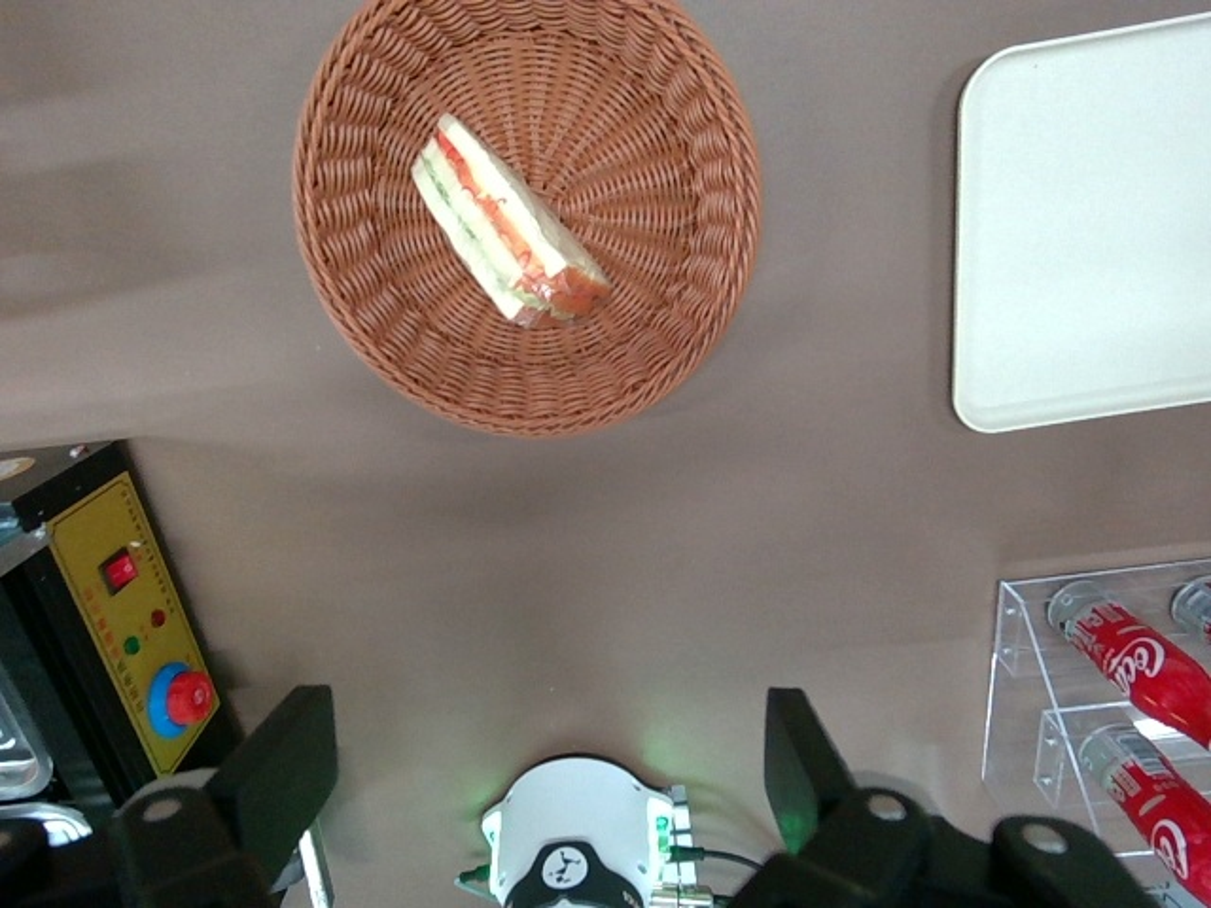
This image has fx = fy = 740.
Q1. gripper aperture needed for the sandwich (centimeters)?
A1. 5.7 cm

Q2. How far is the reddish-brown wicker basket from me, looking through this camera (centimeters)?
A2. 47.4 cm

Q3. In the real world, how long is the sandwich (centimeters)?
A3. 14.6 cm

